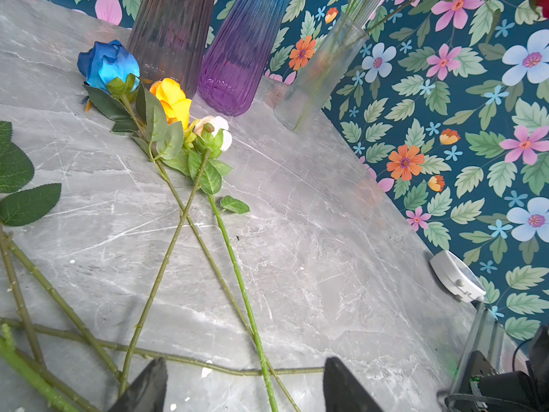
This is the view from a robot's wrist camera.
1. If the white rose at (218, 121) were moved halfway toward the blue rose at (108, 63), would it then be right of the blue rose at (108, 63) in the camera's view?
yes
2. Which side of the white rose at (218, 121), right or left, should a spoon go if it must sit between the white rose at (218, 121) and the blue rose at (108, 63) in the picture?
left
